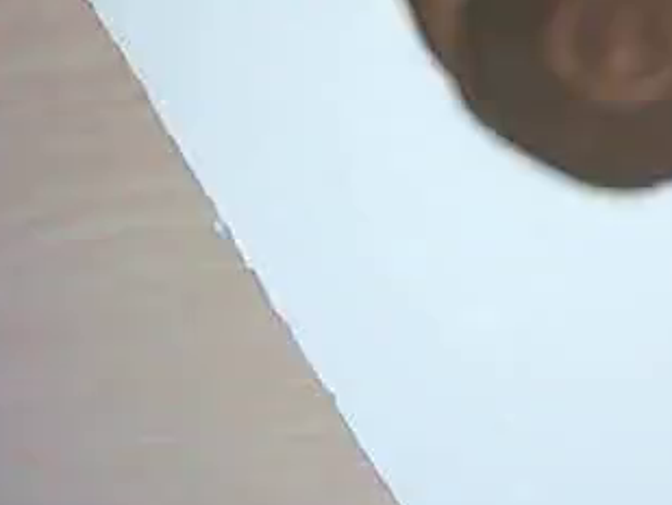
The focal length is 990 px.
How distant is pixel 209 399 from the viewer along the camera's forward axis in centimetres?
22.9

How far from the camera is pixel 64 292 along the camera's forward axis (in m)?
0.224

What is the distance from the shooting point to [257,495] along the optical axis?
9.32 inches

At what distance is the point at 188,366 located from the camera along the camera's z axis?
227mm

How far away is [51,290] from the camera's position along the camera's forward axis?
225 millimetres

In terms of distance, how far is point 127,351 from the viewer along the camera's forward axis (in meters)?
0.228

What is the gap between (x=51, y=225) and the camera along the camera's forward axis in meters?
0.219

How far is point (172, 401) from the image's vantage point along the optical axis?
0.756 ft
